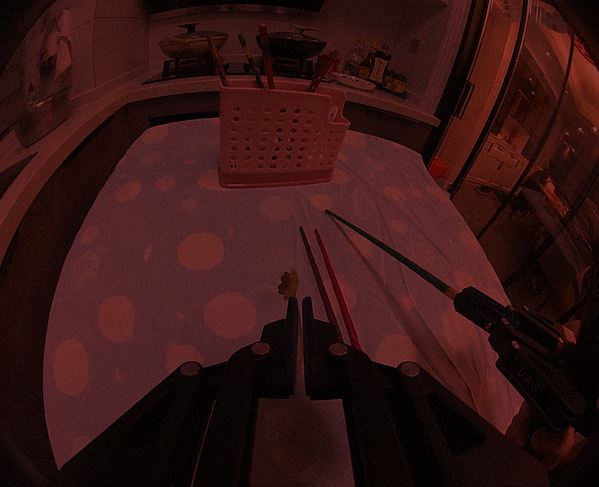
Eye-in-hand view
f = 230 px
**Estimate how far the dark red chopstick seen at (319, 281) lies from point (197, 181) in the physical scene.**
About 22.8 cm, straight-line.

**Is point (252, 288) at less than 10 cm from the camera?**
no

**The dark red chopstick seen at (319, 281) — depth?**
Estimated at 24.0 cm.

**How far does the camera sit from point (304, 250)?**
About 26.5 cm.

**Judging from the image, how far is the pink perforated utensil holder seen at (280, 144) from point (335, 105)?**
Looks like 12.4 cm.

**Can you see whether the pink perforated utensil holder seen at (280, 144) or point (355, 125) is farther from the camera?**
Point (355, 125), by depth.

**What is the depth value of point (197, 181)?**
Maybe 31.0 cm.

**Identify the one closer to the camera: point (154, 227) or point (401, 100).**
Point (154, 227), by the look of it.

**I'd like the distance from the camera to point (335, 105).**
31.7 cm or so.

